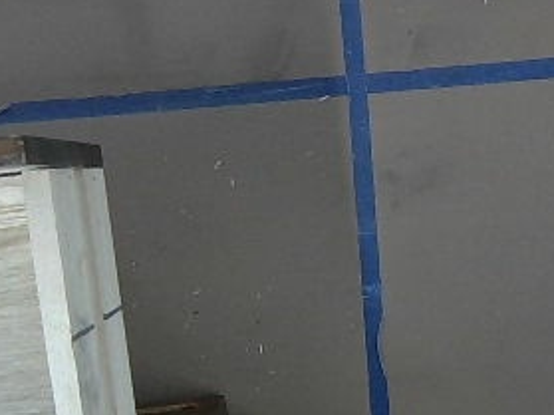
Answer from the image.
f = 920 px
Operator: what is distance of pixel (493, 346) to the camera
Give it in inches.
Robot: About 18.3in from the camera.
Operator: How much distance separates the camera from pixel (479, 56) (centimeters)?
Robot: About 45.1cm.
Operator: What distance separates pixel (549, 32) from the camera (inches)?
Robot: Roughly 17.6in from the viewpoint.
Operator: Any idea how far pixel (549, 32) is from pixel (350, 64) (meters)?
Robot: Around 0.098m, point to point.
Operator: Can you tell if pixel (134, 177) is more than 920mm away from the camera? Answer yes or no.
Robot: no
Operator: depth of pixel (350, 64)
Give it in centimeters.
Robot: It's about 45.7cm away.
